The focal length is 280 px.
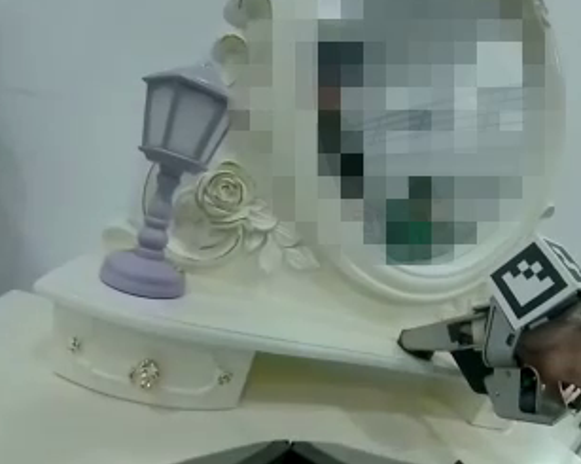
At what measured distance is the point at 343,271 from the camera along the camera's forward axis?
14.20 inches

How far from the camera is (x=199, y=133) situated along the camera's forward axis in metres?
0.211

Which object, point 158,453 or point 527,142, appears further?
point 527,142

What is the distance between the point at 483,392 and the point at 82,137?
585 millimetres

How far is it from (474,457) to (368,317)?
24.3 cm

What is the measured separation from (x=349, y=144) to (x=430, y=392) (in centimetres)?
42.2

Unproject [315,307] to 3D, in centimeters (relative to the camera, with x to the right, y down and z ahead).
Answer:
(3.2, 9.7, 36.0)

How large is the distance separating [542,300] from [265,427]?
269 mm

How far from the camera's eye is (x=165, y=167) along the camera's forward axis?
0.221 m

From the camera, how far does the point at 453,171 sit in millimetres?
438

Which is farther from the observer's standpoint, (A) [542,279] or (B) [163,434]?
(A) [542,279]

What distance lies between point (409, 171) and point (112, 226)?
1.302 ft

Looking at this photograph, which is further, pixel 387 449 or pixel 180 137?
pixel 387 449

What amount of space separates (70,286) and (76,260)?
64 mm

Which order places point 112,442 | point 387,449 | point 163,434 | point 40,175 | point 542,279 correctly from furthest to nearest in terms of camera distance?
point 40,175, point 387,449, point 542,279, point 163,434, point 112,442

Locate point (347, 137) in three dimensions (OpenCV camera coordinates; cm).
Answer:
(7.3, -12.4, 37.4)

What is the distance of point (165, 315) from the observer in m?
0.191

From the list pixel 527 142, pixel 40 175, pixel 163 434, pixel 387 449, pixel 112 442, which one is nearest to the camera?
pixel 112 442

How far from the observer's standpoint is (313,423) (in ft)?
0.819

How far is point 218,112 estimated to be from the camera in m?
0.211

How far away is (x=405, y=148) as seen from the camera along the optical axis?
412 millimetres

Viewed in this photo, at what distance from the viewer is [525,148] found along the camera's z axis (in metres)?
0.476

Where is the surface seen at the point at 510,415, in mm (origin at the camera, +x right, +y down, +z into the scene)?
(207, 156, 189)
